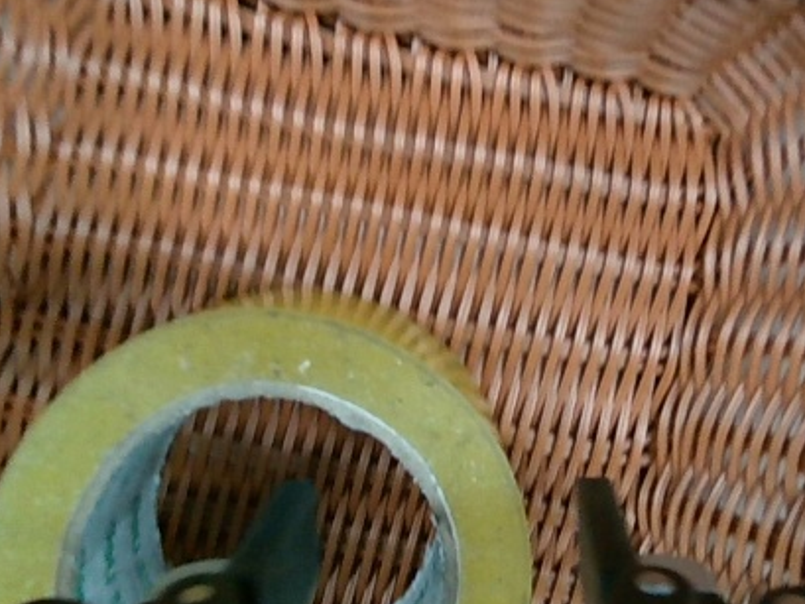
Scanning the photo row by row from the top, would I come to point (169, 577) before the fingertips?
no

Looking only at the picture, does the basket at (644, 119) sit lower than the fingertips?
no

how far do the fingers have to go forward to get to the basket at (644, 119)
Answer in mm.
49 millimetres

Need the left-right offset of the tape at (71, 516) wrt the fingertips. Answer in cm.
7.8 centimetres to the left

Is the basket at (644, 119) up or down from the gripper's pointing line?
up

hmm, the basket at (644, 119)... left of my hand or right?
right

